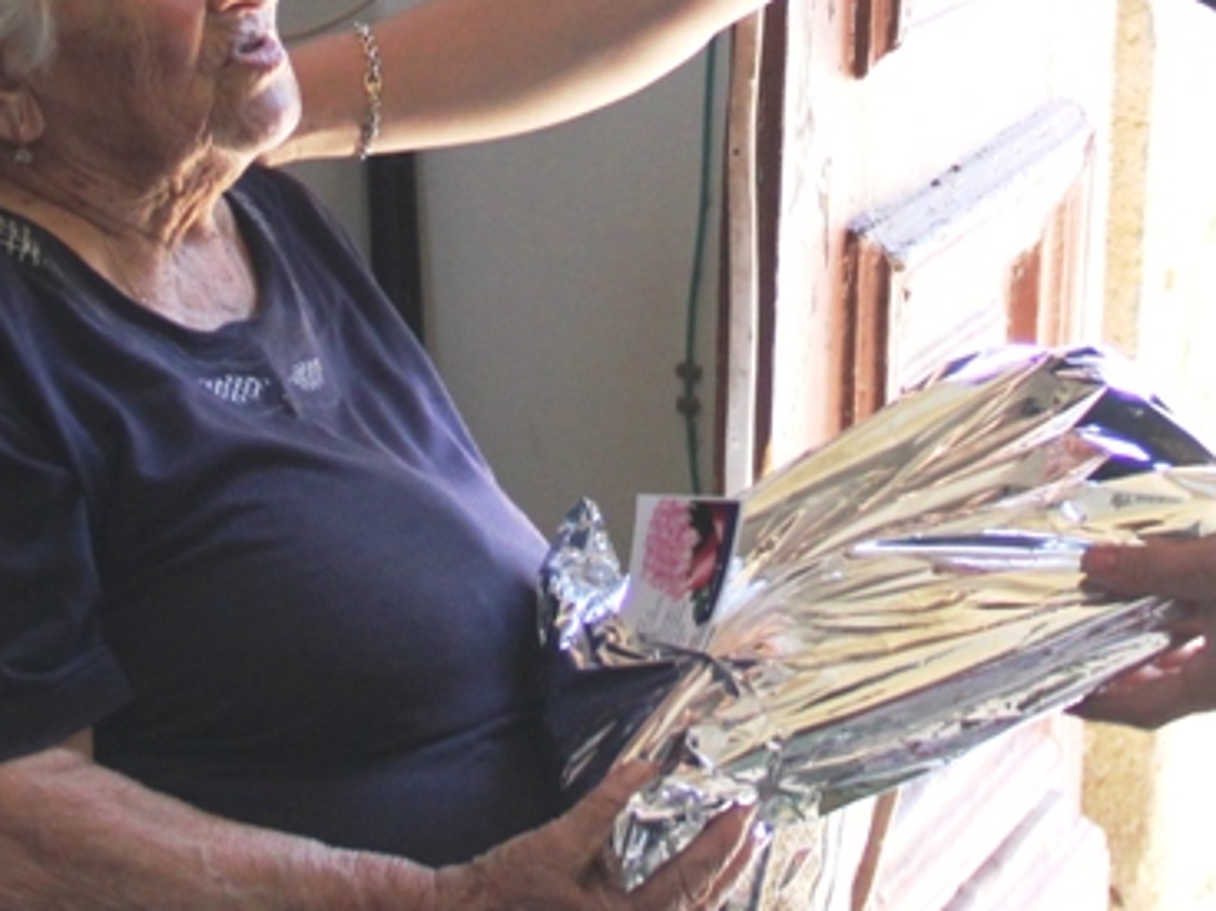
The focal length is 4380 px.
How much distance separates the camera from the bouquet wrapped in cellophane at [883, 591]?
188 cm

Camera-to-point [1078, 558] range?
185 cm

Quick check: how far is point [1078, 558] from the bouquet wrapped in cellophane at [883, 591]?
9 cm

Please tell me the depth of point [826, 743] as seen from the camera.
183 cm

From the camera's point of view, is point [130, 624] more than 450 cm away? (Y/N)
N

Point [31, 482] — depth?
186 cm

